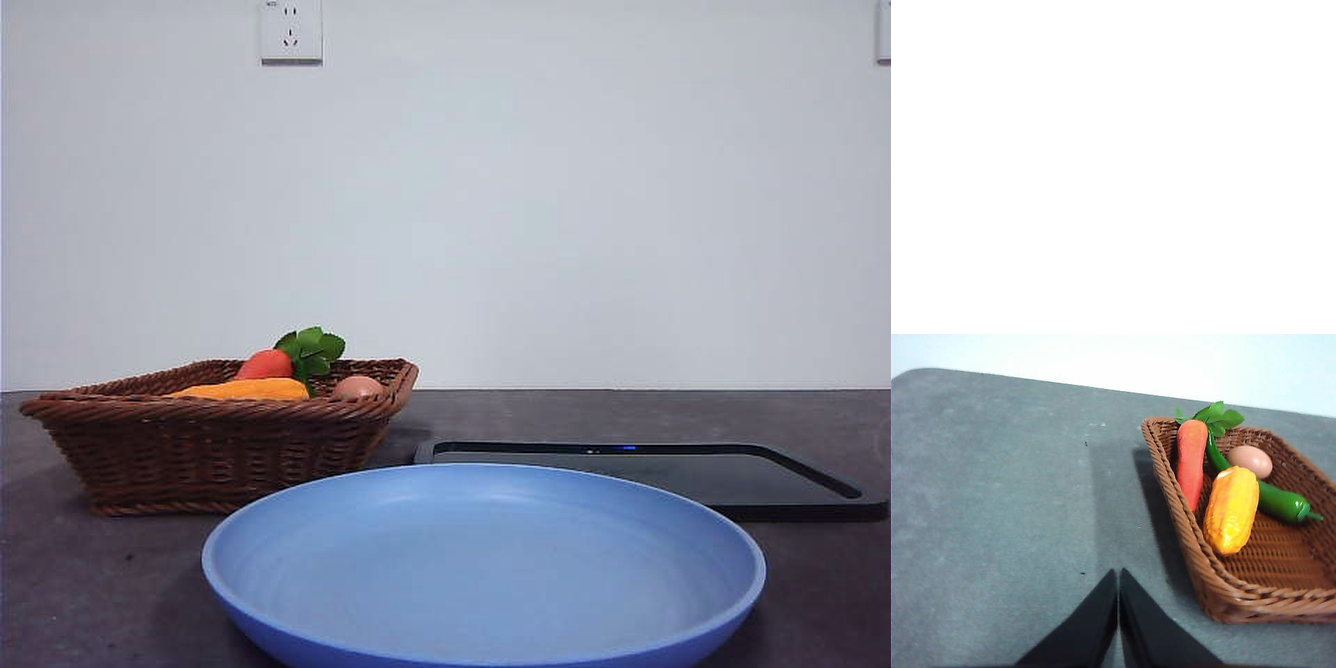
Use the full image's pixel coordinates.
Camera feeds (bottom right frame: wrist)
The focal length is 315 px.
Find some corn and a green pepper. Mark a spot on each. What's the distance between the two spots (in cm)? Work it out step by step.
Corn: at (1231, 510), depth ≈ 28.3 cm
Green pepper: at (1280, 502), depth ≈ 34.5 cm
Offset across the image ≈ 7.6 cm
Depth offset = 34.5 - 28.3 = 6.2 cm
Total distance = √(offset across the image² + depth offset²) = √(7.6² + 6.2²) = 9.8 cm
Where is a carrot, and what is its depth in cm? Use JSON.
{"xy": [1192, 461], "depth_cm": 36.6}
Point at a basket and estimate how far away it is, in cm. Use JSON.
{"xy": [1252, 594], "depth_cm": 19.9}
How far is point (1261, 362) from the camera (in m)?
0.704
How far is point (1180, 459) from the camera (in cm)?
37.7
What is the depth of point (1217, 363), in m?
0.699
